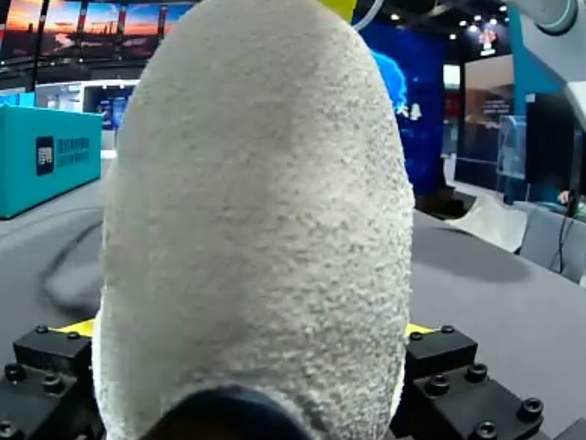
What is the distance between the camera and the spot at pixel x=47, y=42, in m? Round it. 3.8 meters
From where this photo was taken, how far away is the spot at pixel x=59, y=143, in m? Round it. 0.4 meters
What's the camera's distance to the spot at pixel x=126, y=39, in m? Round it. 4.5 meters
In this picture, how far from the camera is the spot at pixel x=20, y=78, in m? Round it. 3.8 meters
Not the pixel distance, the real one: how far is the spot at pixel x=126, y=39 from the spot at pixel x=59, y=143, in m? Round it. 5.8 meters
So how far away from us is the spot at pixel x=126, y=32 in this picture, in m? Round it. 4.5 meters
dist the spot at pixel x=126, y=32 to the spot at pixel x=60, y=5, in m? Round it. 1.6 meters
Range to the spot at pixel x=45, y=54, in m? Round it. 3.9 meters
